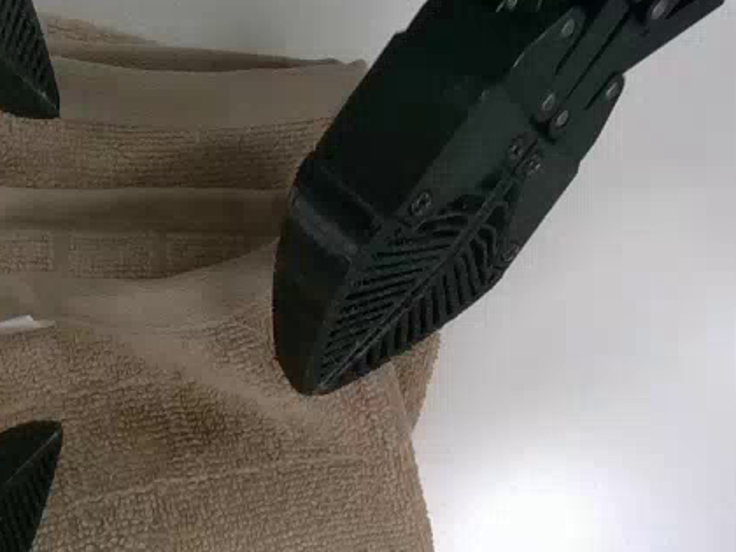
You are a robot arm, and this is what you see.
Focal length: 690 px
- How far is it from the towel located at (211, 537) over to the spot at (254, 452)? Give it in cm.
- 3.1 centimetres
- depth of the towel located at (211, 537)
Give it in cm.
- 22.2 centimetres
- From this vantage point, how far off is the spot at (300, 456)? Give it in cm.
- 24.4 centimetres
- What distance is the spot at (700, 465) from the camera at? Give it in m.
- 0.372 metres
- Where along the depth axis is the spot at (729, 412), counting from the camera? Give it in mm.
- 378 millimetres
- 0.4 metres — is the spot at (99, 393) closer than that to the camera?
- yes
